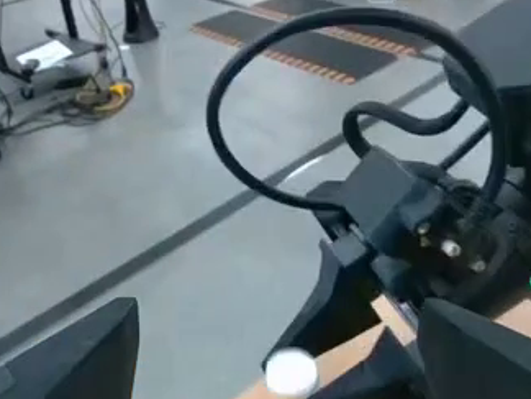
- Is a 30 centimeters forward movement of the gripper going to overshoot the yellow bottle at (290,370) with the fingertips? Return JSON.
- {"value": true}
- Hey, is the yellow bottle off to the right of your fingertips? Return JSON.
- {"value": true}
